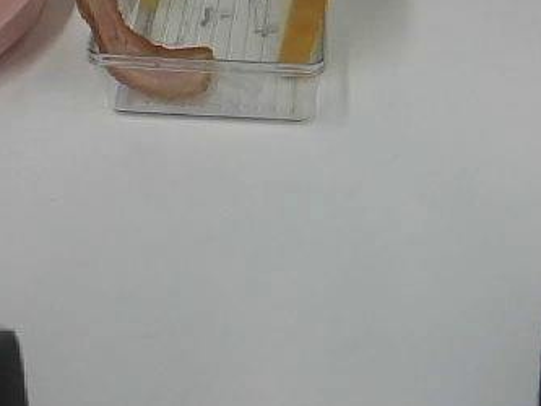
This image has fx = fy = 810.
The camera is 35.3 cm above the table.
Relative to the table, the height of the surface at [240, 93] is 1.8 cm.
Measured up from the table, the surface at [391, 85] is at 0.0 cm.
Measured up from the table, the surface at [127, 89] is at 1.6 cm.
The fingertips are 24.1 cm off the table.
